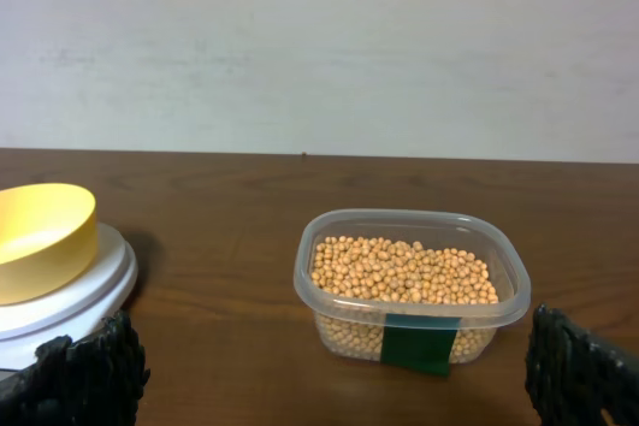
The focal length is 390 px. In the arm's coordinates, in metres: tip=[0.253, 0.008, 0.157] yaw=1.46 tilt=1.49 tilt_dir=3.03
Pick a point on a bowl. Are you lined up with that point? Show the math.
Bowl: pixel (22, 234)
Spot straight below the gripper: below the image
Gap right in the image ≈ -0.269 m
Gap up in the image ≈ 0.220 m
Image right, in the arm's axes = (cos(yaw), sin(yaw)) = (cos(1.46), sin(1.46)) = (0.111, 0.994)
Image up, in the arm's axes = (-sin(yaw), cos(yaw)) = (-0.994, 0.111)
Move = gap right × image right + gap up × image up = -0.269 × (0.111, 0.994) + 0.220 × (-0.994, 0.111) = (-0.249, -0.243) m
New position = tip + move = (0.253, 0.008) + (-0.249, -0.243) = (0.004, -0.235) m
Length of the move = √((-0.249)² + (-0.243)²) = 0.348 m
Lined up (within 0.02 m)? 0.348 ≥ 0.02, so no
